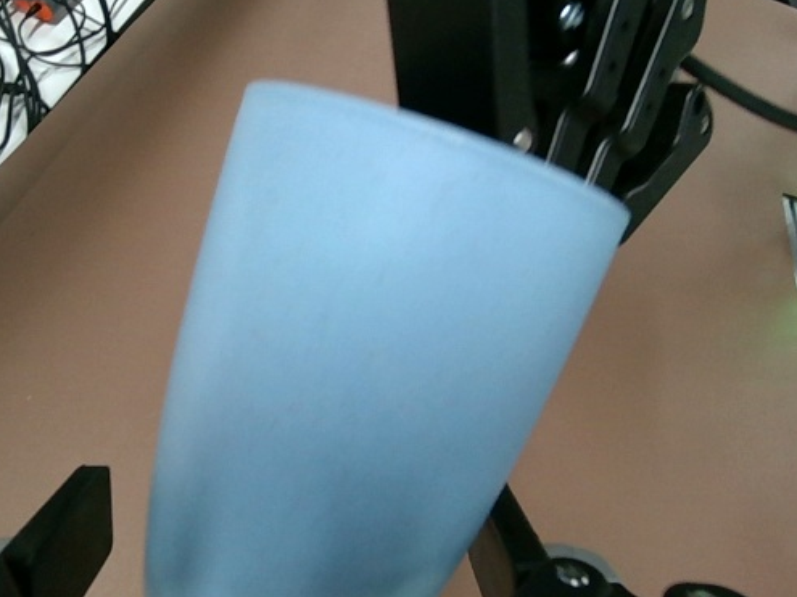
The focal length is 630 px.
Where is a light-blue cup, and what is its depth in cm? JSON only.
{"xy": [398, 277], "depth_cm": 9.0}
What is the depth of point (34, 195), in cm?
63.2
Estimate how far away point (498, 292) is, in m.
0.092
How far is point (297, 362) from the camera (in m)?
0.096
